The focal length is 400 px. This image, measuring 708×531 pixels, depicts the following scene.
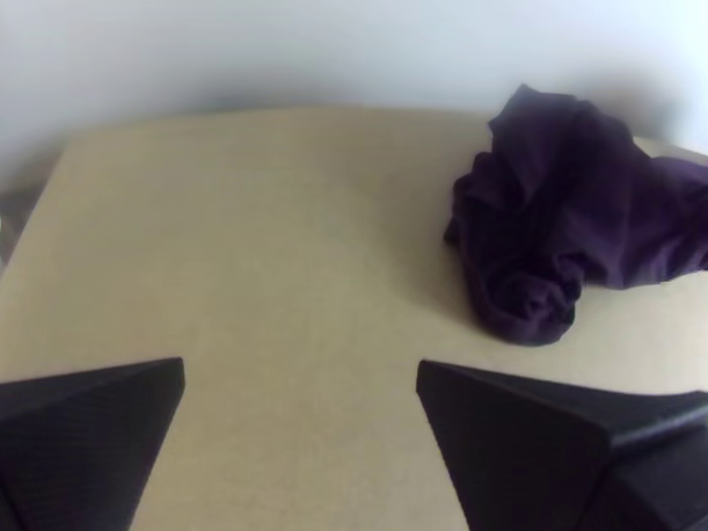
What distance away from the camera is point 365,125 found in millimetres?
443

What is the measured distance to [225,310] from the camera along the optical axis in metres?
0.29

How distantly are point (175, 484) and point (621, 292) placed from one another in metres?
0.40

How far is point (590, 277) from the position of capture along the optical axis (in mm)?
294

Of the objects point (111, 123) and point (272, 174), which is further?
point (111, 123)

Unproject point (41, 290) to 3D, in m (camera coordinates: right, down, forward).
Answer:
(-0.278, 0.022, 0.278)

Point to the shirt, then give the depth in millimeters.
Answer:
(615, 203), 280 millimeters

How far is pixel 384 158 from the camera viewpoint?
40.6 centimetres

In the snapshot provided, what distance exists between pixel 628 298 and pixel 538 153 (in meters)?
0.17

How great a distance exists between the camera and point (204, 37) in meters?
0.45

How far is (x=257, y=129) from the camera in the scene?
1.408ft

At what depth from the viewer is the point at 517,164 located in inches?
11.98

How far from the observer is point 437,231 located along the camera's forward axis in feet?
1.14

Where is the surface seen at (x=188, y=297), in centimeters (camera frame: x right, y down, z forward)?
(-12.7, 2.5, 29.0)

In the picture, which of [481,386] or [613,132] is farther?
[613,132]

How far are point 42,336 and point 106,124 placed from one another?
0.42 metres

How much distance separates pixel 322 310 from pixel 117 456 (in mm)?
230

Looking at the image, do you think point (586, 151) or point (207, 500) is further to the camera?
point (586, 151)
